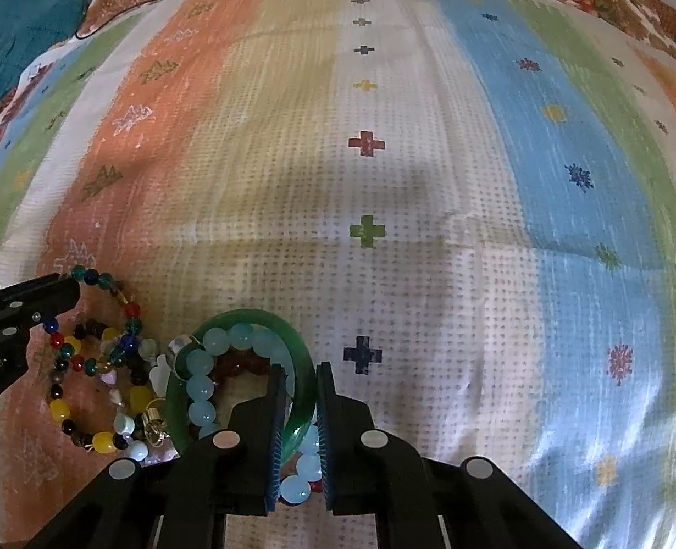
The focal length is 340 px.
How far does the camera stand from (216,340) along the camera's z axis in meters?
0.134

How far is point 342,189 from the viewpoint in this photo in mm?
172

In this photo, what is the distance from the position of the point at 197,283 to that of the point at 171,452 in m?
0.085

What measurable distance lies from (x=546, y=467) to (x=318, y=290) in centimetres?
13.8

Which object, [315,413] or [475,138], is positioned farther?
[475,138]

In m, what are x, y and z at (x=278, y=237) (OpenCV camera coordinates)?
(-0.029, -0.019, 0.165)

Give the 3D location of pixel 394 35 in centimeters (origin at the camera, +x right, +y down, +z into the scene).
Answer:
(5.4, -20.7, 23.7)

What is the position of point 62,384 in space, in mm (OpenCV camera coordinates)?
(-163, 64, 144)

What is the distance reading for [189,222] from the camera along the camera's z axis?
174 mm

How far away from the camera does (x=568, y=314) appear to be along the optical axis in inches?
5.50

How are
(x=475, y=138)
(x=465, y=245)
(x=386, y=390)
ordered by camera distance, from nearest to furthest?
(x=386, y=390) → (x=465, y=245) → (x=475, y=138)

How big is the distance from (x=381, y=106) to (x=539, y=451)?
8.30 inches

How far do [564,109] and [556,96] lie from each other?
1.6 cm

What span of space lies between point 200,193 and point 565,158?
234 mm

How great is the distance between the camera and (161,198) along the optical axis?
185 mm

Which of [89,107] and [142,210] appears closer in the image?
[142,210]

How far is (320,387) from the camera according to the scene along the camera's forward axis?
0.324 ft

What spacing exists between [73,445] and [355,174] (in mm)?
223

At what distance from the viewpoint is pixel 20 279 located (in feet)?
0.565

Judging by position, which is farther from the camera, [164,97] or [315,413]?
[164,97]

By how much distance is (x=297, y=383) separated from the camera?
114mm

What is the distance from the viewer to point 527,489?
0.366 ft

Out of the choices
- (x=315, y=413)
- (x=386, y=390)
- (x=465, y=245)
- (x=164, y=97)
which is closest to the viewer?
(x=315, y=413)
